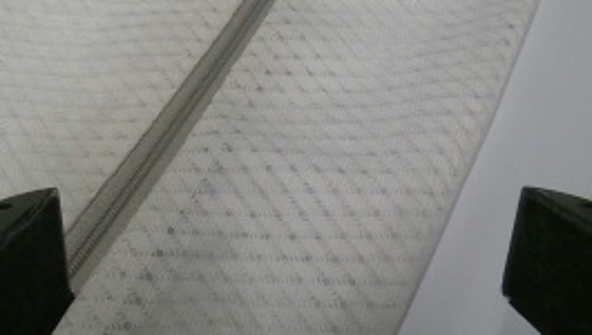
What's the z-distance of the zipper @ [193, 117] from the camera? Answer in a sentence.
The depth of the zipper @ [193, 117] is 15.5 centimeters.
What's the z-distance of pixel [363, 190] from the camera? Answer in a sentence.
The depth of pixel [363, 190] is 15.2 centimeters.
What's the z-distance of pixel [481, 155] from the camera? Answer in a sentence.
The depth of pixel [481, 155] is 16.2 centimeters.
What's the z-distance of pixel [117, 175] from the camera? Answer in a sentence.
The depth of pixel [117, 175] is 14.4 centimeters.
